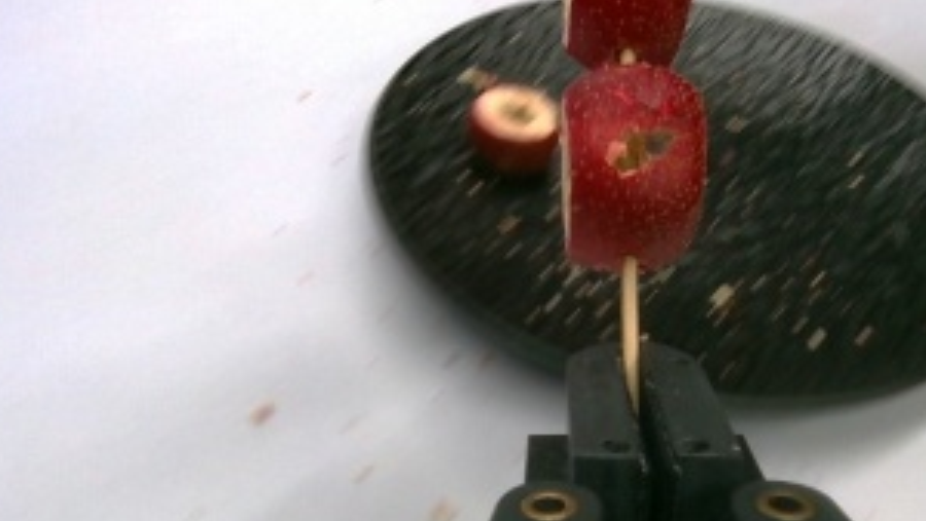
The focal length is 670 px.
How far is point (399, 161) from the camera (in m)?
0.206
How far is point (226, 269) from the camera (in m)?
0.200
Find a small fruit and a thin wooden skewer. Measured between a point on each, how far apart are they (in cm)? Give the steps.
Small fruit: at (634, 127), depth ≈ 8.9 cm
Thin wooden skewer: at (634, 303), depth ≈ 9.9 cm
Offset across the image ≈ 2.3 cm
Depth offset = 9.9 - 8.9 = 1.0 cm
Straight-line distance = √(offset across the image² + depth offset²) = √(2.3² + 1.0²) = 2.5 cm
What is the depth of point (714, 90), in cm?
26.4
